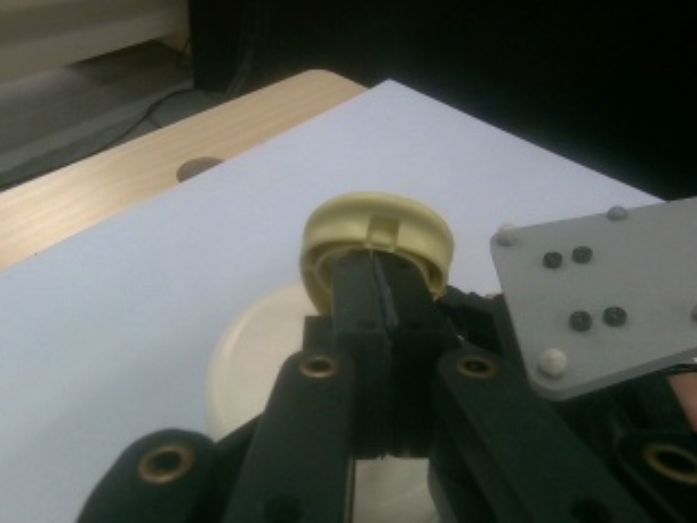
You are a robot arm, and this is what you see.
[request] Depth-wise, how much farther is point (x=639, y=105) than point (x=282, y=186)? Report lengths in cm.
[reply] 17.1
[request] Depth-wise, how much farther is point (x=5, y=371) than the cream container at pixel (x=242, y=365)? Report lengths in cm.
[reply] 11.1
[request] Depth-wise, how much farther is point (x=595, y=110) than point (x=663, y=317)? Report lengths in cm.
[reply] 47.9
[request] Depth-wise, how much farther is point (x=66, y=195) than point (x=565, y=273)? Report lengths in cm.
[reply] 25.1
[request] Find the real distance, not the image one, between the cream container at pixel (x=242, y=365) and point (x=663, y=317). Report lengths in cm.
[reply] 9.3
